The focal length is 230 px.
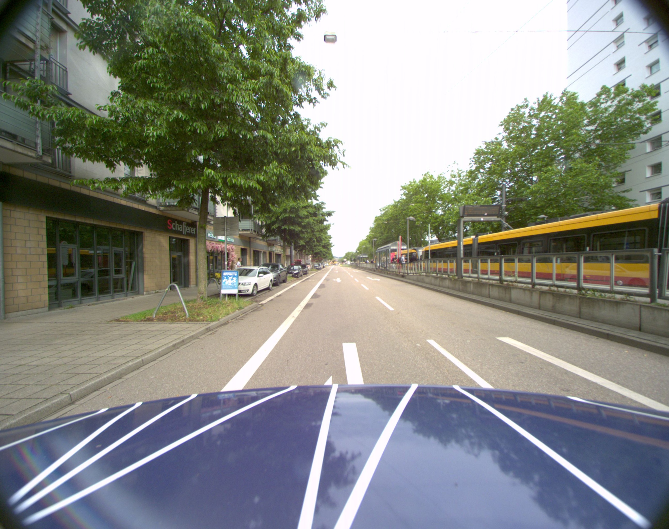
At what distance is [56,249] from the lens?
25.8 ft

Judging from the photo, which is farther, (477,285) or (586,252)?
(586,252)

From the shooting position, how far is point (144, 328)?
606 centimetres

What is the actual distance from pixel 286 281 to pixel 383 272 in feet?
38.8

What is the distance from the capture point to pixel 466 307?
816cm

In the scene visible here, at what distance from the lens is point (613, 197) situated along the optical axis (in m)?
25.8

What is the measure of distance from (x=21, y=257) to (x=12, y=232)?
711 millimetres

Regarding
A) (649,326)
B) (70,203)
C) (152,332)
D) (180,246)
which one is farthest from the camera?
(180,246)

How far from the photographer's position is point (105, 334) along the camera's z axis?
552 cm

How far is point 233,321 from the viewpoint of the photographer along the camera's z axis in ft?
23.2

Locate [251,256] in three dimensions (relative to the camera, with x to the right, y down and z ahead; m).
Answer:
(-8.78, -1.06, 24.41)

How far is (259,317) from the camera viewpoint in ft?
25.5

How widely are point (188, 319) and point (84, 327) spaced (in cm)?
231

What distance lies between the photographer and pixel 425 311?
7687 millimetres

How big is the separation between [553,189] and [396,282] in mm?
21765

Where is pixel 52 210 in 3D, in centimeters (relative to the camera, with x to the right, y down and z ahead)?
(-891, -177, 739)

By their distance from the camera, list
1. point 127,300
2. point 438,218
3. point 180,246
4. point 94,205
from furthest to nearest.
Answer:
point 438,218, point 180,246, point 127,300, point 94,205

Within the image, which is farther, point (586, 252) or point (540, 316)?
point (586, 252)

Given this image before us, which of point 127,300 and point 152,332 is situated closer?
point 152,332

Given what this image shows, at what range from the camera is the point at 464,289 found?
31.6 feet

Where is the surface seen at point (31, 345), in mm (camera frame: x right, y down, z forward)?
(-6261, 1599, 4829)

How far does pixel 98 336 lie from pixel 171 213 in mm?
8468

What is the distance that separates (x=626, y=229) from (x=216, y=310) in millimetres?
15480
